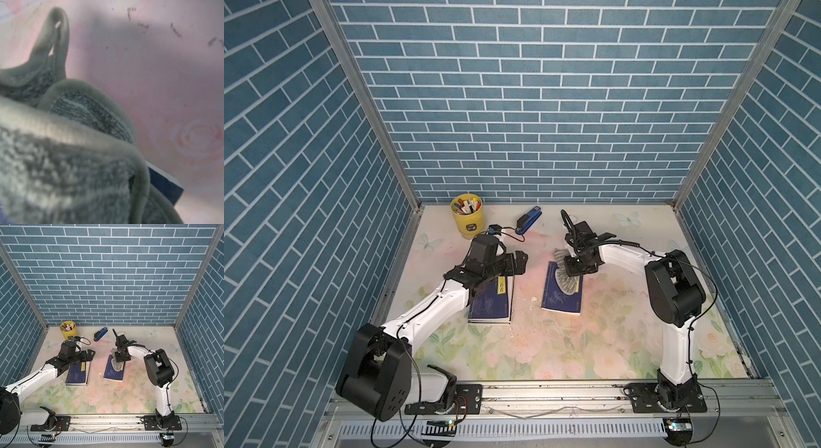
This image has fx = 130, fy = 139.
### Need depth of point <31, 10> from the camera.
approx. 9.2 cm

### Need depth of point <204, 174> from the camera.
approx. 10.6 cm

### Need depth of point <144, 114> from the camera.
approx. 10.1 cm

